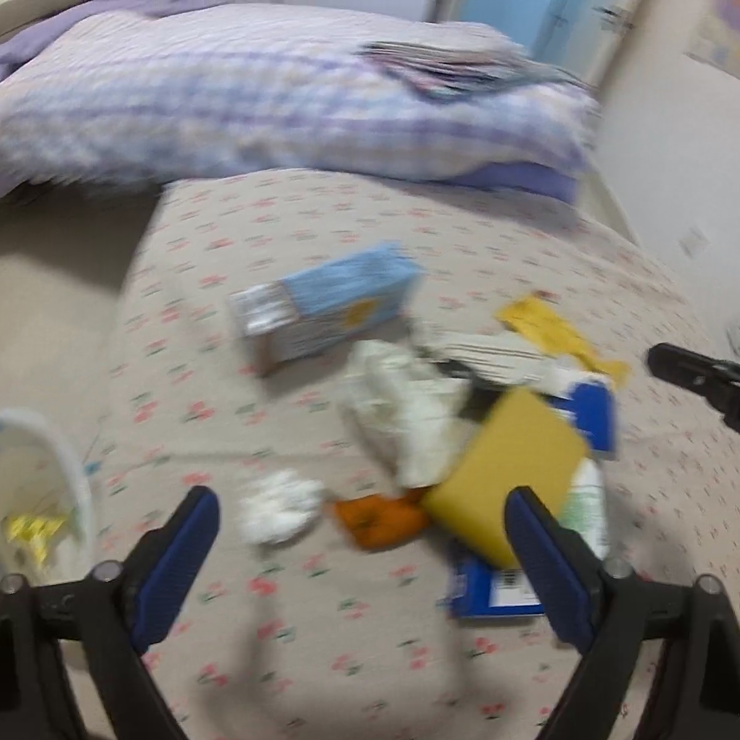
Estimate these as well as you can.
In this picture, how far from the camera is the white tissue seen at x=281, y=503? That's 0.184 m.
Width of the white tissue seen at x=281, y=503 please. Around 0.042 m, I'd say.
